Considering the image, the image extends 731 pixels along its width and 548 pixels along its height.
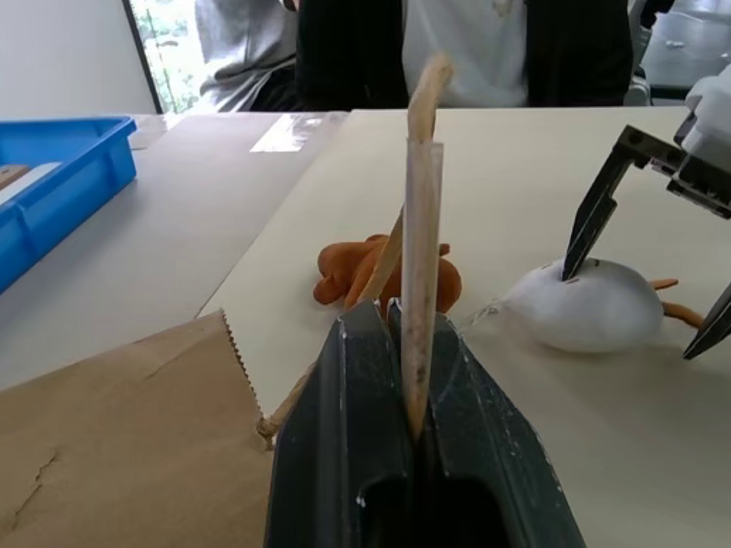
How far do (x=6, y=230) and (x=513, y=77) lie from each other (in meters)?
0.763

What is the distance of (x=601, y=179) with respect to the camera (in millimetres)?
285

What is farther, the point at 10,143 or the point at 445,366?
the point at 10,143

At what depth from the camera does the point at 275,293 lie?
406 mm

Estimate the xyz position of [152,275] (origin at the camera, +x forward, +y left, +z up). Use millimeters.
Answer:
(449, 174, -1)

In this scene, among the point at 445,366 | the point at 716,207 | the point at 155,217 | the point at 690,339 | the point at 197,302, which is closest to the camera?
the point at 445,366

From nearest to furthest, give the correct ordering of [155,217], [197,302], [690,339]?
[690,339], [197,302], [155,217]

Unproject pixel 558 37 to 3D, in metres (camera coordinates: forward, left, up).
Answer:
(0.879, -0.297, 0.365)

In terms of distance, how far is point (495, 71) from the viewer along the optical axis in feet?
2.964

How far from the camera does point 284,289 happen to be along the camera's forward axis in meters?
0.408

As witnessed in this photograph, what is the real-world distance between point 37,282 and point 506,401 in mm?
495

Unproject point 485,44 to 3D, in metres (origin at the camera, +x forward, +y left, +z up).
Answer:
(0.885, -0.186, 0.357)

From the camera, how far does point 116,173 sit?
56.9 cm

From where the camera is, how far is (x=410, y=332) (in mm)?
70

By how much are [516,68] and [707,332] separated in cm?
71.8

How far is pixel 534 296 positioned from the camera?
0.311 meters

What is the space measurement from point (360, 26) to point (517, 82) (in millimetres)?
267

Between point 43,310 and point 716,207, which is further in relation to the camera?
point 43,310

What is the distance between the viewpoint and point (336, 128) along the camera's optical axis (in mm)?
685

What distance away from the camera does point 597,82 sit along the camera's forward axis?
91.1cm

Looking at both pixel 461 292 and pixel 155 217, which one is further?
pixel 155 217

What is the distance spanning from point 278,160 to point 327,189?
103 millimetres

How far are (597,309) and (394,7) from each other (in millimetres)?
715
